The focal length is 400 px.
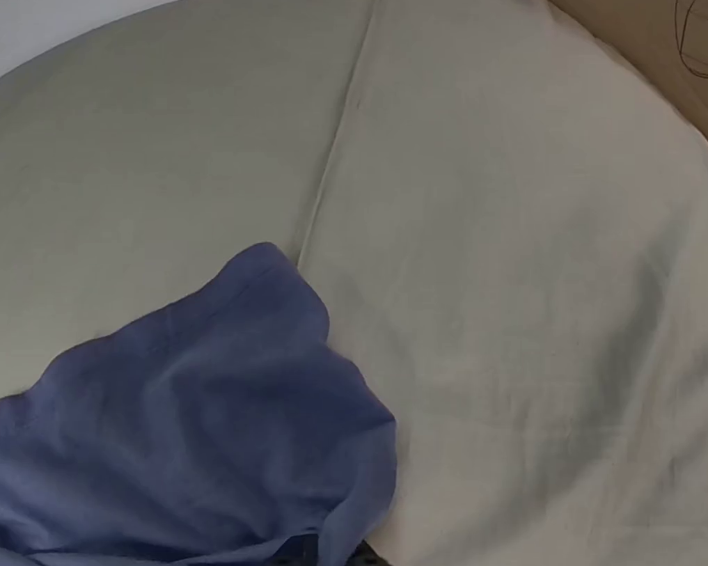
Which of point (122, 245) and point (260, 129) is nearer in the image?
point (122, 245)

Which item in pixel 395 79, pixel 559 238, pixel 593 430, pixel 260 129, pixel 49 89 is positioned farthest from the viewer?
pixel 49 89

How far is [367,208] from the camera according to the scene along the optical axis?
19.4 cm

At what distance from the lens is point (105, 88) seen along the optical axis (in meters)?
0.329

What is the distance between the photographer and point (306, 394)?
133mm

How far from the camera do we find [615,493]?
0.115m

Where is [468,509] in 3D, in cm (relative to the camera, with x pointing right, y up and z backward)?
(4.0, -7.4, -11.4)

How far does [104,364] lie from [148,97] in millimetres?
261

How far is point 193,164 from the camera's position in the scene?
22.4cm

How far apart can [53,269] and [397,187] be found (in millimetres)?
195

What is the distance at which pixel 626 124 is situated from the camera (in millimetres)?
270

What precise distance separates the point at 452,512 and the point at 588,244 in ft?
0.492

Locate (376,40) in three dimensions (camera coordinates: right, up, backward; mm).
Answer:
(25, 230, -334)

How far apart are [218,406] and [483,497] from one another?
0.100 meters

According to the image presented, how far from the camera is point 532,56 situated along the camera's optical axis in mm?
333

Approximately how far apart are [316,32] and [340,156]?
0.745ft

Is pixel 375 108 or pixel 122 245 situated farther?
pixel 375 108

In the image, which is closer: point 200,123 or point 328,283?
point 328,283

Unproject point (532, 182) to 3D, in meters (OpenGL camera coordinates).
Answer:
(0.101, 0.061, -0.211)

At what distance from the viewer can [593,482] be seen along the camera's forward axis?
0.387ft

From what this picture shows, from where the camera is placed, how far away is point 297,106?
257 millimetres

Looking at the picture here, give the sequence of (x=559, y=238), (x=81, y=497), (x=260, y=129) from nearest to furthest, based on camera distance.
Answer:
(x=81, y=497) < (x=559, y=238) < (x=260, y=129)

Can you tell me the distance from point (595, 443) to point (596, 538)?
36 millimetres
